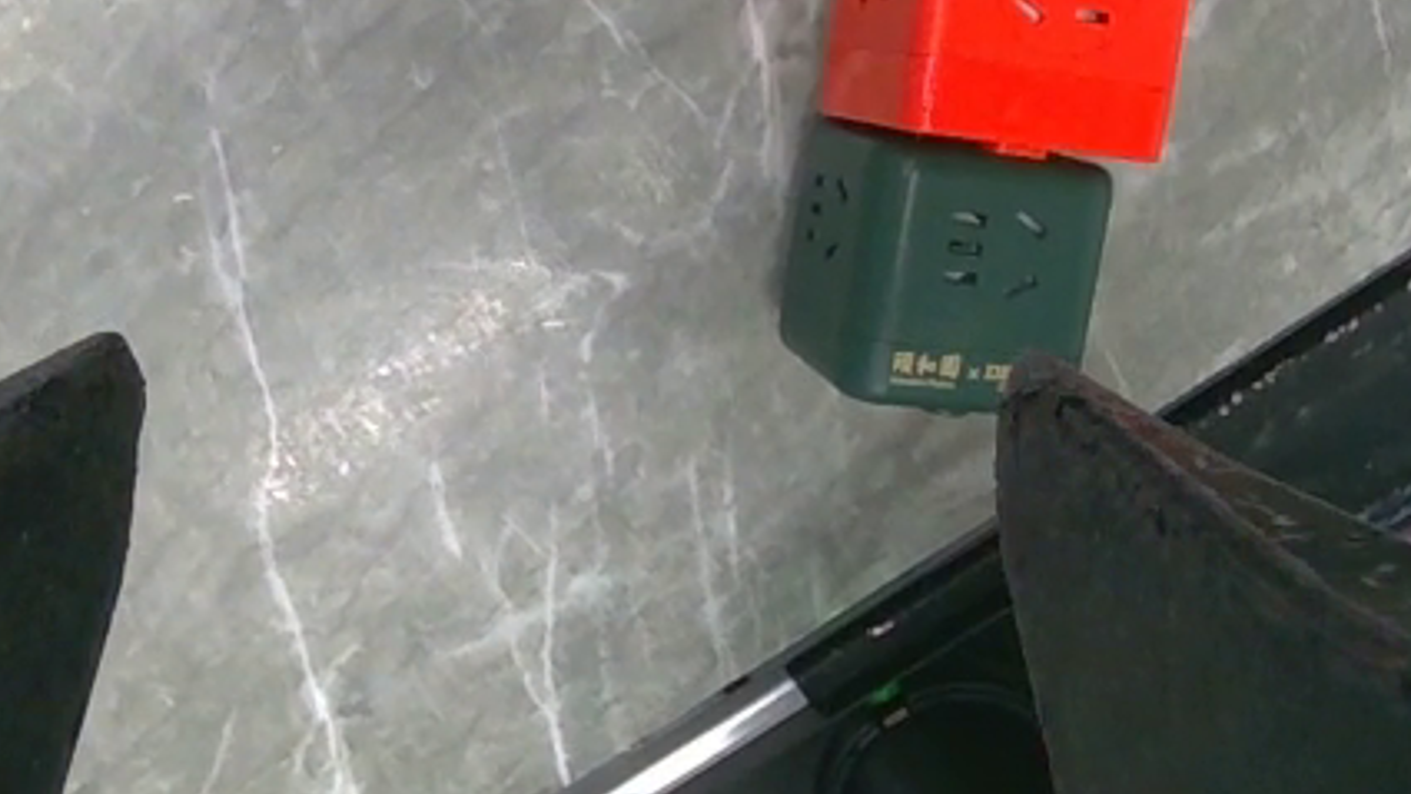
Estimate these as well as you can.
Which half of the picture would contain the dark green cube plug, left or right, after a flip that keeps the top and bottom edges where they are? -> left
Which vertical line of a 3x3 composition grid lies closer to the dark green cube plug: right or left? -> right
